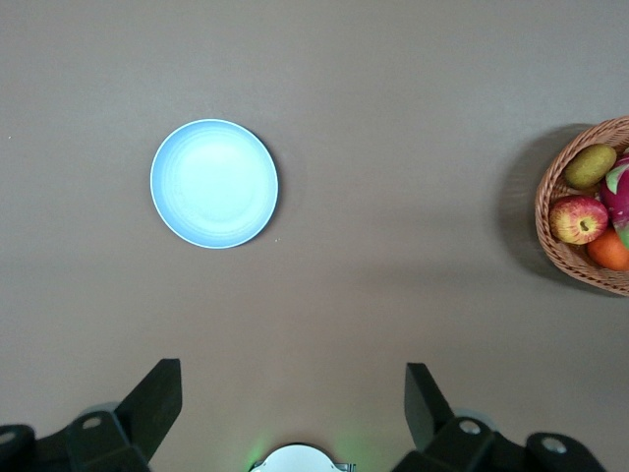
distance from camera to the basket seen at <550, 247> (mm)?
563 millimeters

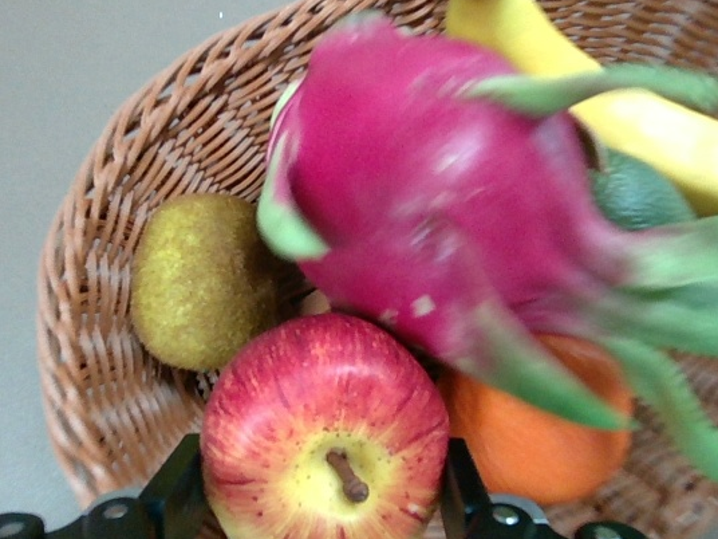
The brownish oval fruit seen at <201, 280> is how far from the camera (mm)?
179 millimeters

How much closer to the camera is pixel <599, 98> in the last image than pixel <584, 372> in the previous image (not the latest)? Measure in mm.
447 millimeters

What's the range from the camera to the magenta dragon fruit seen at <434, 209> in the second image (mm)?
112 millimeters

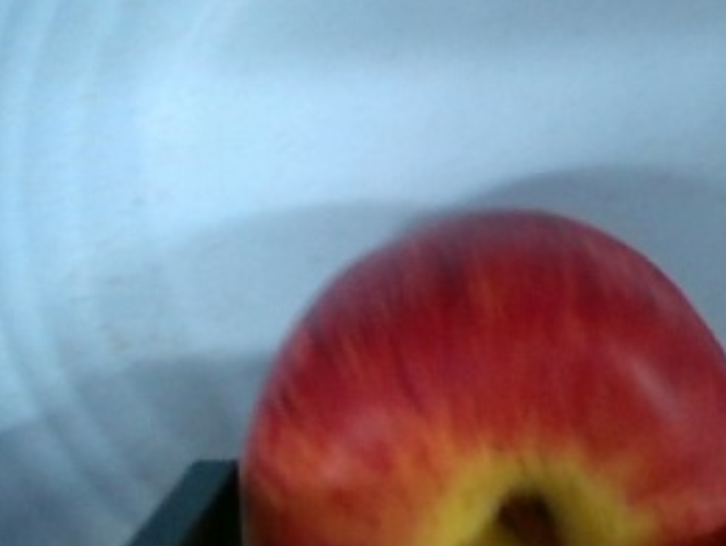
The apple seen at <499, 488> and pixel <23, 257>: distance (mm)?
92 millimeters

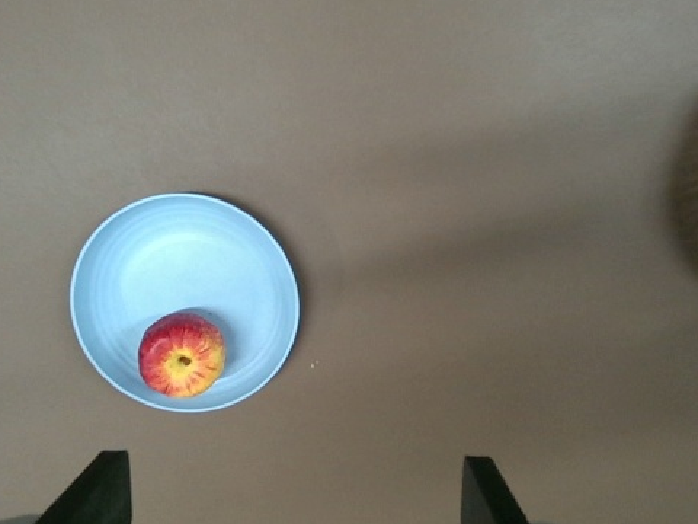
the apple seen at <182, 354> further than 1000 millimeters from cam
no

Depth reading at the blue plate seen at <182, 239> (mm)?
499 millimeters

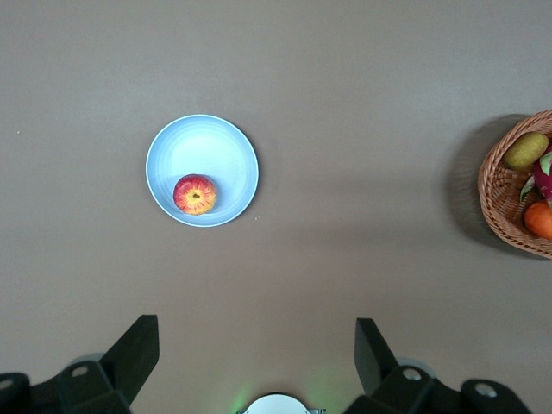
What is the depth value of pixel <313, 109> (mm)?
596 millimeters

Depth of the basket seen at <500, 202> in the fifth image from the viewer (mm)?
617 millimeters

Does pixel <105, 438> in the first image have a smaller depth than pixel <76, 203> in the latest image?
yes

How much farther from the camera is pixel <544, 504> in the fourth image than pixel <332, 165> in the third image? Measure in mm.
399 millimeters

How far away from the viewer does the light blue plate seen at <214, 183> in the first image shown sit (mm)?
609 millimeters

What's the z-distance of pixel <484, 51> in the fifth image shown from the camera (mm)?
579 millimeters

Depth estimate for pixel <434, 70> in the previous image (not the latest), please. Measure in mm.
491 millimeters

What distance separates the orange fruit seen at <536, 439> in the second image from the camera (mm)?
168 millimeters

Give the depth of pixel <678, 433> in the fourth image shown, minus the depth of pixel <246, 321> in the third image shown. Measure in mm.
382 millimeters

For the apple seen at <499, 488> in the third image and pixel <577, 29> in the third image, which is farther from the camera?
pixel <577, 29> in the third image

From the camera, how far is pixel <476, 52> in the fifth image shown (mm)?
579 millimeters

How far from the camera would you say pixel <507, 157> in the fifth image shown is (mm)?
564 millimeters

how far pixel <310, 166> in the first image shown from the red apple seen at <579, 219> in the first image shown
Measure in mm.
401 millimeters

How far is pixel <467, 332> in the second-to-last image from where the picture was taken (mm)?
541 millimeters

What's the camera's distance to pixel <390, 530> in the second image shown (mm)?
129 millimeters

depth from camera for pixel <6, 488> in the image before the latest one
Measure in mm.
540 millimeters

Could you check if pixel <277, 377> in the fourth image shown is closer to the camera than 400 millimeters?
no

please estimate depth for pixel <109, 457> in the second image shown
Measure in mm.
174 millimeters

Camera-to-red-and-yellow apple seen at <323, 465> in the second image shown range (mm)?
129 millimeters

